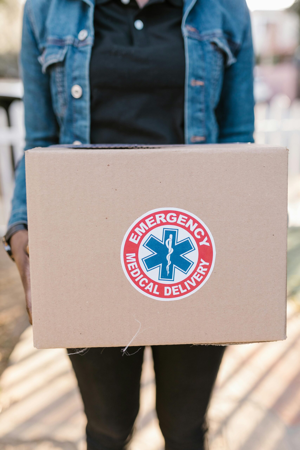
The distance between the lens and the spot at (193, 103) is 37.0 inches.
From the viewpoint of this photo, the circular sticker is 28.4 inches away.
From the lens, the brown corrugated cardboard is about 28.4 inches away.
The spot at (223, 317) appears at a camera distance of 29.6 inches.
